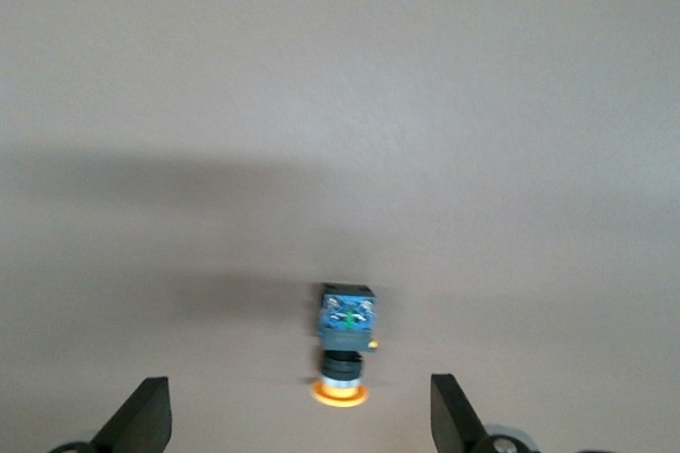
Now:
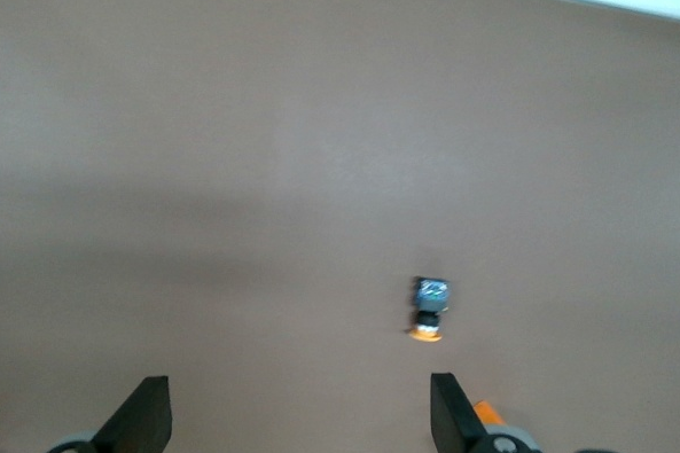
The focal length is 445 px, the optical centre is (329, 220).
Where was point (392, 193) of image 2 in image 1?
[262, 133]
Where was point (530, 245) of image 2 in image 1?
[526, 222]
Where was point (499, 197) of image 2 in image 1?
[467, 135]
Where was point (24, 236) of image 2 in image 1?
out of view
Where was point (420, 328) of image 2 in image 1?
[329, 382]
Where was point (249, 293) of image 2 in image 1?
[4, 332]
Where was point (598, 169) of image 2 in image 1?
[649, 75]
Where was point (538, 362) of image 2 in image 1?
[541, 421]
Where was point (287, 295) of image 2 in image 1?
[78, 333]
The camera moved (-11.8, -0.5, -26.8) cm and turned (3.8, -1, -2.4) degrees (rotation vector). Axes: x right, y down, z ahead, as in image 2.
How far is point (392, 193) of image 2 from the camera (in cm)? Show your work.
In image 1: (262, 133)
Lens distortion: small
With the camera's turn undone = (262, 133) rotated by (-3.8, 1, 2.4) degrees = (274, 161)
Shift in x = 274 - 392 = -118 px
Pixels from centre = 274 - 329 = -55 px
Depth = (focal length × move right - pixels from centre × move ahead) / shift = (445 × (-11.8) - (-55) × (-26.8)) / (-118) = (-5251 - 1474) / (-118) = -6725 / (-118) = 57.0 cm
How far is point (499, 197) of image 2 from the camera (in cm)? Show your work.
In image 1: (467, 135)
Lens distortion: small
With the camera's turn undone = (467, 135) rotated by (-3.8, 1, 2.4) degrees = (477, 171)
Shift in y = 171 - 197 = -26 px
Pixels from centre = 171 - 220 = -49 px
Depth = (focal length × move down - pixels from centre × move ahead) / shift = (445 × (-0.5) - (-49) × (-26.8)) / (-26) = (-222.5 - 1313.2) / (-26) = -1535.7 / (-26) = 59.1 cm
